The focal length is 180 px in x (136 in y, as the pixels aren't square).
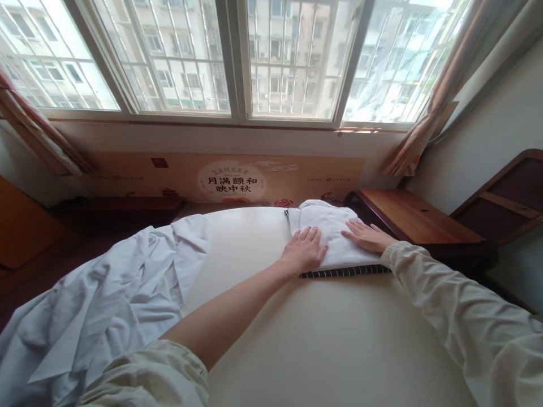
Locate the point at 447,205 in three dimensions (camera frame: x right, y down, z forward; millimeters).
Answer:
(1195, 18, 1144)

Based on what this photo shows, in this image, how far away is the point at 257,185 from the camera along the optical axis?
152.4 centimetres

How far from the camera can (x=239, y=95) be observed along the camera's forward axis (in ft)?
3.625

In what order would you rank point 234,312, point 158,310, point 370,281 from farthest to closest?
point 370,281 → point 158,310 → point 234,312

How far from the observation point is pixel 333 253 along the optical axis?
1.508 feet

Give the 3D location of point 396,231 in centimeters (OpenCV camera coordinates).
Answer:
(71.1, 21.2, 97.1)

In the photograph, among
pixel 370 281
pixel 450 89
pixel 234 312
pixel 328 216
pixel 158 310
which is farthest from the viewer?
pixel 450 89

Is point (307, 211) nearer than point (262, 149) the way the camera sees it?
Yes

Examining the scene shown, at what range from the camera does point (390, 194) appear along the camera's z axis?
4.220ft

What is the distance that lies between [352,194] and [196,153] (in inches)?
49.57

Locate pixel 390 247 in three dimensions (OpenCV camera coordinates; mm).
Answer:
(275, 134, 395)

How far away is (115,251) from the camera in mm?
464

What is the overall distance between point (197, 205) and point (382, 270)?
1551mm

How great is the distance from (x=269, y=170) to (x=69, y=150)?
4.175ft

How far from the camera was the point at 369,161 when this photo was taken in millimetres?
1400

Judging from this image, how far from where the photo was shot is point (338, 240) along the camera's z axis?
0.499 metres

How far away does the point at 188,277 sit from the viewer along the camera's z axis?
435mm

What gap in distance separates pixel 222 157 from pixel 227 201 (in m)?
0.518

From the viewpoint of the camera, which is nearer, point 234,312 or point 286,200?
point 234,312

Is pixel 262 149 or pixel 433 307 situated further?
pixel 262 149

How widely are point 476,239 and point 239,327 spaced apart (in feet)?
4.277

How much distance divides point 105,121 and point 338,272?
64.08 inches

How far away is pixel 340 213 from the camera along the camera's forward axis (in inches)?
24.47
